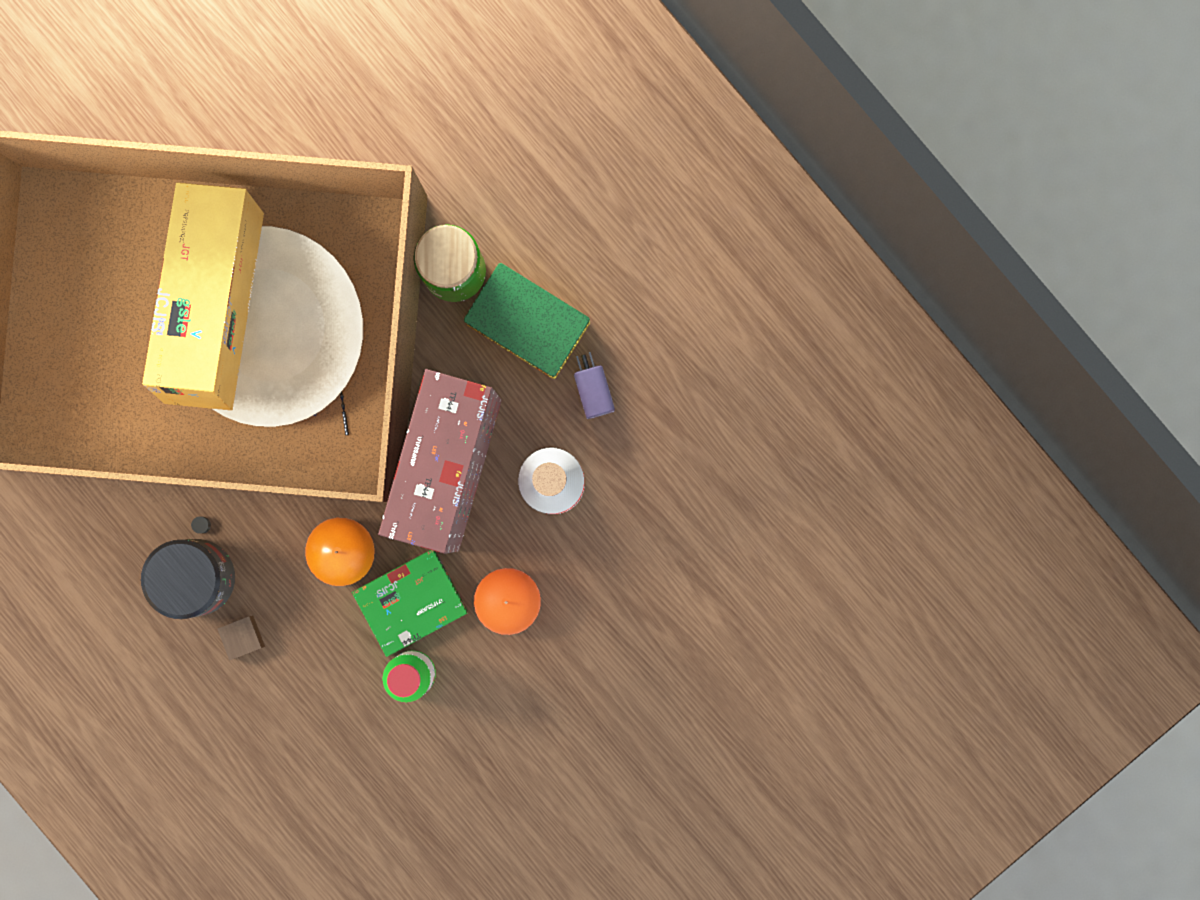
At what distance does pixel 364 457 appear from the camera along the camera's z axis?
8.561ft

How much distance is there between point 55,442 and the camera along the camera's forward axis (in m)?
2.610

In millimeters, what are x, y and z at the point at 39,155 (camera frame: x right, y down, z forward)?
(-523, -275, 2515)

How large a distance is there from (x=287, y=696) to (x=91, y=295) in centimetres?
43.2

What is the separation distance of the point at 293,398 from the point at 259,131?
26.6cm

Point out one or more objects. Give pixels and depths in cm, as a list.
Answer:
- box [441, 463]: 237.6 cm

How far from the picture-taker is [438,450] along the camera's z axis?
237.6cm

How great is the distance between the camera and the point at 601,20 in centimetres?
262.4

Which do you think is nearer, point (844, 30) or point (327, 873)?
point (327, 873)

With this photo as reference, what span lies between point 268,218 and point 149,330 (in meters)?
0.158

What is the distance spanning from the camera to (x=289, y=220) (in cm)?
261.6

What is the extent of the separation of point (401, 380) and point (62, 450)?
36.3 cm

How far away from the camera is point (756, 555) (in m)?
2.610

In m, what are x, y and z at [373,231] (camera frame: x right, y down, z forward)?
(-0.220, -0.212, 2.616)

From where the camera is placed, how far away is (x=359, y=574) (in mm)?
2565

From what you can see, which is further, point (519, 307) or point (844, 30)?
point (844, 30)

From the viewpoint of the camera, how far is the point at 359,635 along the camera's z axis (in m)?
2.608
